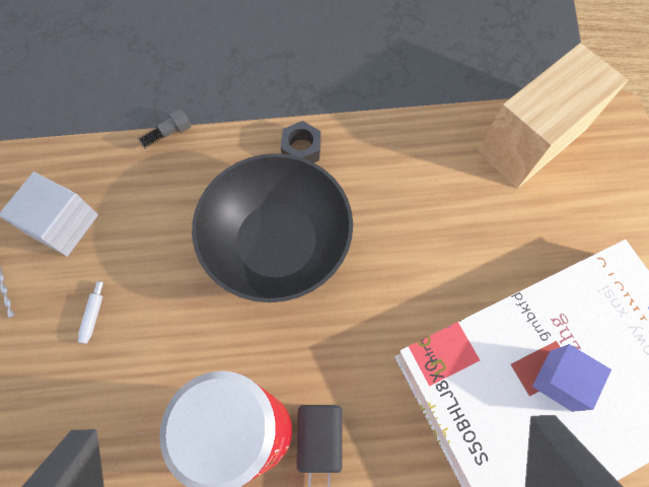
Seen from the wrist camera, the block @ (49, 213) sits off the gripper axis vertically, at one centimetre up.
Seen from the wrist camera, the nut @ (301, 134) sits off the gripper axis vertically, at seven centimetres up.
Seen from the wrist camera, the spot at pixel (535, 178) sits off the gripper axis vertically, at three centimetres up.
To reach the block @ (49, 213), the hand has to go left.
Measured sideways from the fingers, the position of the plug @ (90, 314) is sixteen centimetres left.
